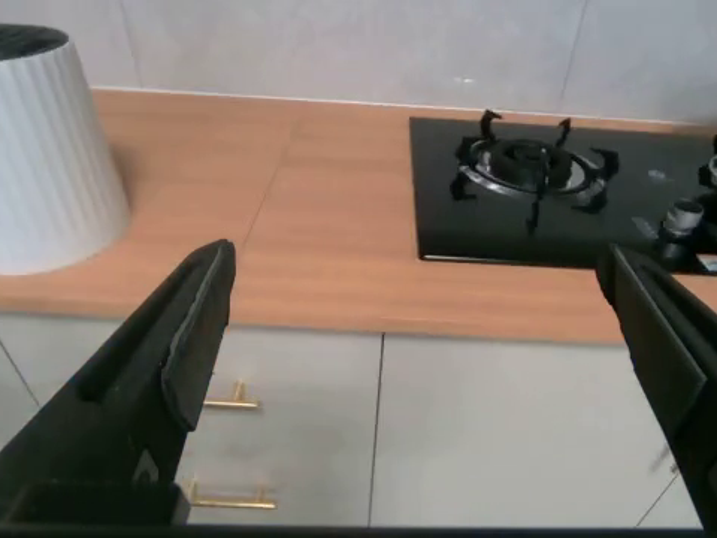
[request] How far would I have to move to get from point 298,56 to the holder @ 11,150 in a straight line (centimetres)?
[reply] 57.9
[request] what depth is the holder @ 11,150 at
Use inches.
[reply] 16.6
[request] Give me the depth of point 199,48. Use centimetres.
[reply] 90.0
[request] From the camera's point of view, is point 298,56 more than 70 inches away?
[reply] No
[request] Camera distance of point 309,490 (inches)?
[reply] 27.8
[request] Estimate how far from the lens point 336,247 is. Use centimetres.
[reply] 53.8
